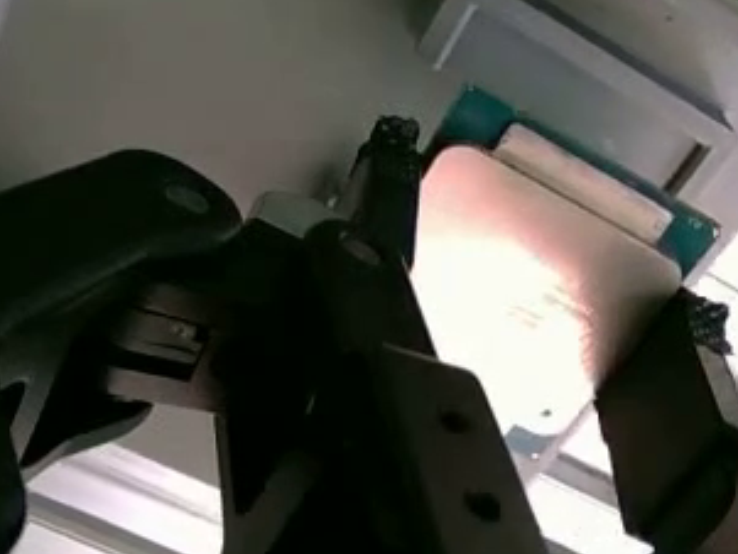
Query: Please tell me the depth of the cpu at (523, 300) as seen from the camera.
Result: 0.145 meters
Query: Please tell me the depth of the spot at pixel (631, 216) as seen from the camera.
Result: 0.140 meters
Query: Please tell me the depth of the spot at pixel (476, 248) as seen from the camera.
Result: 0.142 meters
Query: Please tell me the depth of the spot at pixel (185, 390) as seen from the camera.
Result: 0.107 meters
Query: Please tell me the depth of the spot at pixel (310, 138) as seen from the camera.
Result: 0.189 meters
